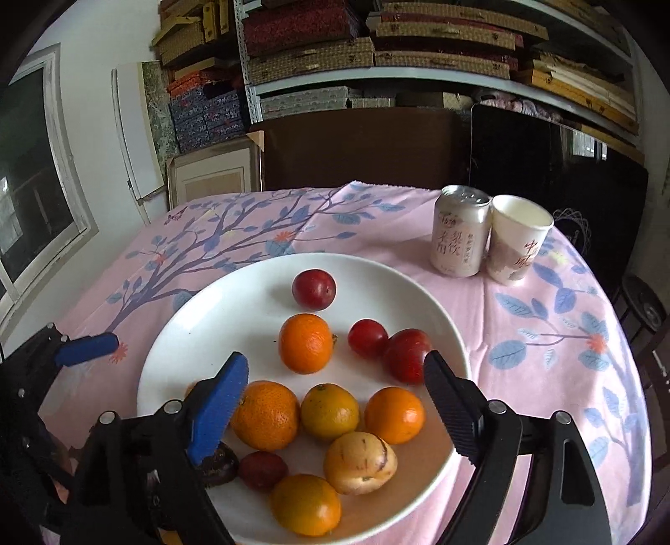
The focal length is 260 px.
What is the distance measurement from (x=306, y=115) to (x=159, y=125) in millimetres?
936

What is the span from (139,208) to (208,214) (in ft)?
3.511

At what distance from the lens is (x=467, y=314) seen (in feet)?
0.750

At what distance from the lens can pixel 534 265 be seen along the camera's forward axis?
260mm

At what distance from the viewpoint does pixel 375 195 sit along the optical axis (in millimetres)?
447

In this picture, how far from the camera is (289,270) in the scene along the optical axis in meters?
0.267

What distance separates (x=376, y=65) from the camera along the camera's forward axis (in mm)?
711

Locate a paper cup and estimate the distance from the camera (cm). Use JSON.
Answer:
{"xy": [517, 243], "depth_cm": 20.9}

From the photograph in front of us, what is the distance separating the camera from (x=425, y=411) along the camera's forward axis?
0.154 metres

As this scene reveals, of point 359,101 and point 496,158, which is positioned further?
point 359,101

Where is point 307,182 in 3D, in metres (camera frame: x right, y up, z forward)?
(-0.131, 0.457, 1.074)

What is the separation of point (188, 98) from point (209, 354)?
1.531 metres

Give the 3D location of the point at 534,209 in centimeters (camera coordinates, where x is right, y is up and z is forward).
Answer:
(22.1, 8.5, 21.7)

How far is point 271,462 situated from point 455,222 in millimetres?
253

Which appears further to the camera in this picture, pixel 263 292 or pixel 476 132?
pixel 476 132

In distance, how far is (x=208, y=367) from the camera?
20.4 centimetres

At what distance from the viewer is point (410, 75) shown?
0.707 metres

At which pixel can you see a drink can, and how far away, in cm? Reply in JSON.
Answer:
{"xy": [461, 231], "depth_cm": 23.3}

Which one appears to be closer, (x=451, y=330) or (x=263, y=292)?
(x=451, y=330)

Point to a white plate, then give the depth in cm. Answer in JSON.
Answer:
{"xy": [201, 319], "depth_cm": 23.0}
